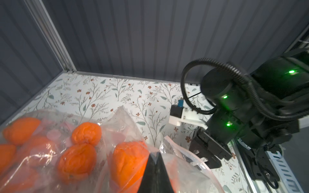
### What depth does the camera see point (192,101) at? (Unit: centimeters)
44.6

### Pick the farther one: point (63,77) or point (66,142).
point (63,77)

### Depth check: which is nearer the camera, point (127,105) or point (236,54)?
point (127,105)

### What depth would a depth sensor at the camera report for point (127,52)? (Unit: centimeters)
51.0

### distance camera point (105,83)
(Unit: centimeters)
48.8

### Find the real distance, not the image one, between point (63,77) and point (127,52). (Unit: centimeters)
30.9

